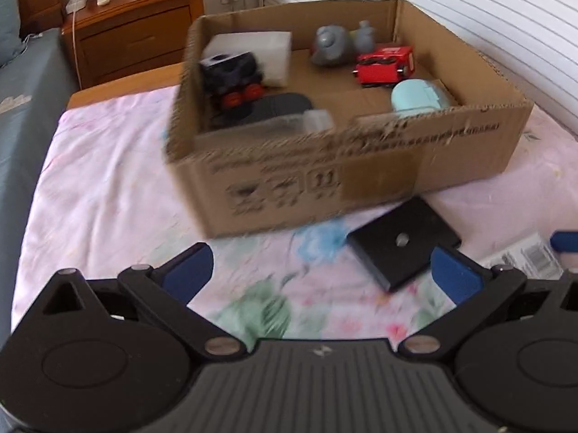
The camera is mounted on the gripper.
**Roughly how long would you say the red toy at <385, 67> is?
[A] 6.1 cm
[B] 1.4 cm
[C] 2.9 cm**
A

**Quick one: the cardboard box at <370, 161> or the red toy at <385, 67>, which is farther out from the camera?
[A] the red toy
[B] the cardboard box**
A

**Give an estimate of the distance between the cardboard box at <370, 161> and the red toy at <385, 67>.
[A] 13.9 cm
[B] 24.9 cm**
A

